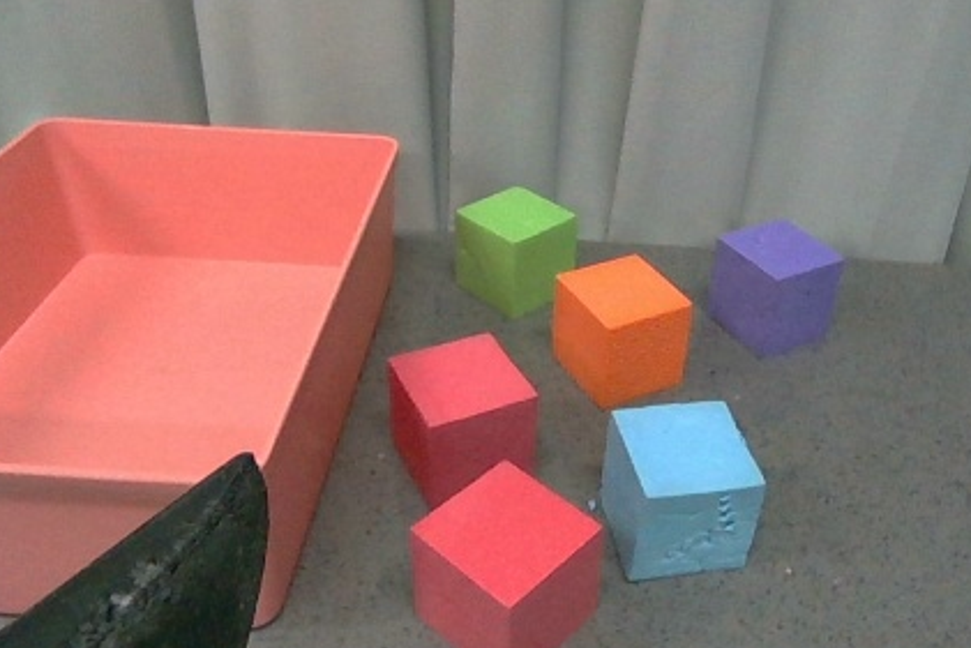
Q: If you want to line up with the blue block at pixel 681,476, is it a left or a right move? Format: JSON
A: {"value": "right"}
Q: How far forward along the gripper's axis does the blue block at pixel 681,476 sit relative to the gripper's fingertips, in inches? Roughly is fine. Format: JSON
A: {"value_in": 10}
